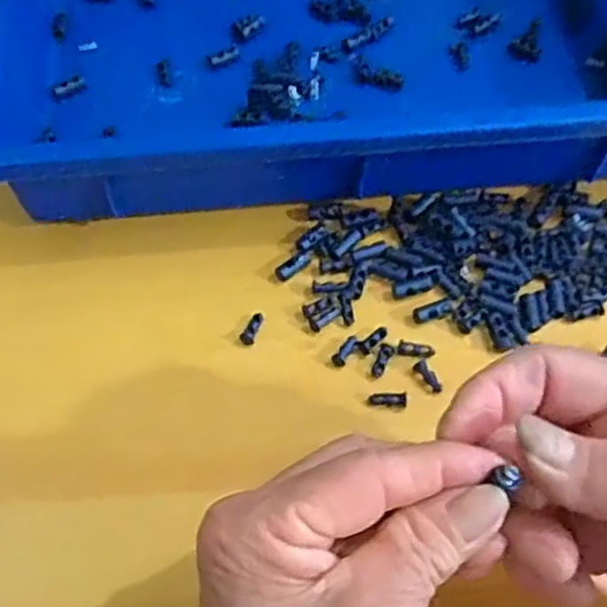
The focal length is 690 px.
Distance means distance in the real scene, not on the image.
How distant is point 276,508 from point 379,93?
0.934 ft

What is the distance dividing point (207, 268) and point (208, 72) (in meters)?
0.137

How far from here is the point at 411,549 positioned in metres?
0.193

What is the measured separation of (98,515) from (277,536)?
0.415 ft

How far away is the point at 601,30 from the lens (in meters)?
0.428

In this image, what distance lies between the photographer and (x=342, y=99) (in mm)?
402

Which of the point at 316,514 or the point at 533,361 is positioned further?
the point at 533,361

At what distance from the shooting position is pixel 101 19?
0.442 meters

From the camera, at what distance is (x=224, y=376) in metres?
0.317

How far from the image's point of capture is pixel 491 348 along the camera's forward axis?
1.062 ft

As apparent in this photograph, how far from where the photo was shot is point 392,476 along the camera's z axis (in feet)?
0.638

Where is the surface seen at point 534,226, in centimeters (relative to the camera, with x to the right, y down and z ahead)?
(11.6, -3.8, 36.2)

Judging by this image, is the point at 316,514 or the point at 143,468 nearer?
the point at 316,514

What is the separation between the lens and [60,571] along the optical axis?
0.265 m

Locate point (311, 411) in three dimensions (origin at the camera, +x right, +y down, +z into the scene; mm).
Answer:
(4, 49, 309)

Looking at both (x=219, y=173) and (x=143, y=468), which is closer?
(x=143, y=468)

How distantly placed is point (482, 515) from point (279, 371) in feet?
0.456

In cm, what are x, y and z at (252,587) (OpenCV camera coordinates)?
(-1.3, 7.6, 17.9)

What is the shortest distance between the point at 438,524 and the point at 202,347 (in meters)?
0.159

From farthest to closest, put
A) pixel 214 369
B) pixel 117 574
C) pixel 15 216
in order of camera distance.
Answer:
pixel 15 216
pixel 214 369
pixel 117 574

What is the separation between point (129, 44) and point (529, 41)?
241 millimetres

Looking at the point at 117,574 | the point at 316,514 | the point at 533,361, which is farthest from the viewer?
the point at 117,574

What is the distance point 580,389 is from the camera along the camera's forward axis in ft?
0.714
